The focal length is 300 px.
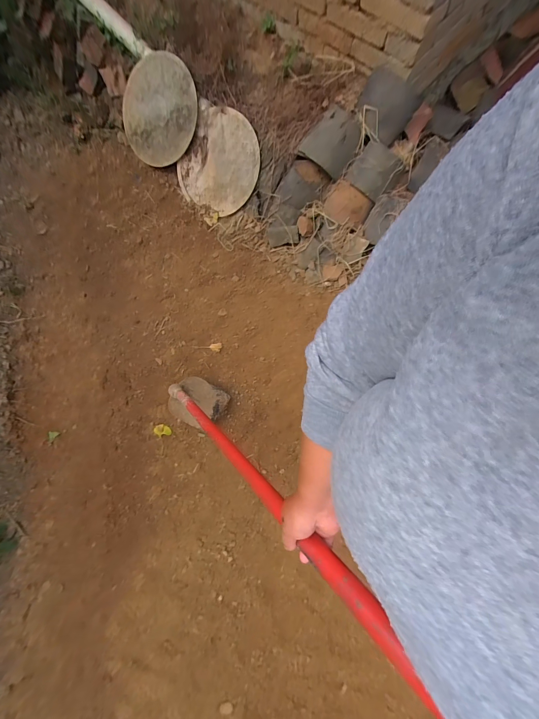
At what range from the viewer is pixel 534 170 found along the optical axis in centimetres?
11.0

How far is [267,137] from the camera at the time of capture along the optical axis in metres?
1.109

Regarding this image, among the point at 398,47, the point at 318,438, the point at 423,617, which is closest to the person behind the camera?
the point at 423,617

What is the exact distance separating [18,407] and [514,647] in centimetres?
151.2

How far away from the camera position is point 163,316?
120.5 centimetres

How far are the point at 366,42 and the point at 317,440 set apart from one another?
126.7 cm

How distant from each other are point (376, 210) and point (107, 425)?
133.1cm

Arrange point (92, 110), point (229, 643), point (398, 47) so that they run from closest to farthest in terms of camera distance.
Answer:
point (398, 47) → point (229, 643) → point (92, 110)

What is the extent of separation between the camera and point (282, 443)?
1.122 meters

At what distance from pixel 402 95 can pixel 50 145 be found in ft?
4.996

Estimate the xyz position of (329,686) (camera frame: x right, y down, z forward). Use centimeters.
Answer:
(19.8, 107.5, 97.4)

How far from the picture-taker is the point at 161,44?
3.646 ft

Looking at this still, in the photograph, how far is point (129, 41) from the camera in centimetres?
113.8

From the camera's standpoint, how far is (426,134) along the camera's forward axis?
110.1 centimetres

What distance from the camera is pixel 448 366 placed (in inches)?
5.48

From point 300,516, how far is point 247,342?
845mm

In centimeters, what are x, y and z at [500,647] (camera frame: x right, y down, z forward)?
(10.2, 12.7, 13.0)

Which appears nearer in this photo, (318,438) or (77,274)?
(318,438)

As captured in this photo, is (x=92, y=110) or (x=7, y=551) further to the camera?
(x=92, y=110)

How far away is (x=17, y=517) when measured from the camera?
3.688 feet

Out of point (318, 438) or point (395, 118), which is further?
point (395, 118)

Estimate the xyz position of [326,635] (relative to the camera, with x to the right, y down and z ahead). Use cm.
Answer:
(19.5, 94.5, 101.2)

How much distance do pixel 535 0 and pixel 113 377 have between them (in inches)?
93.84
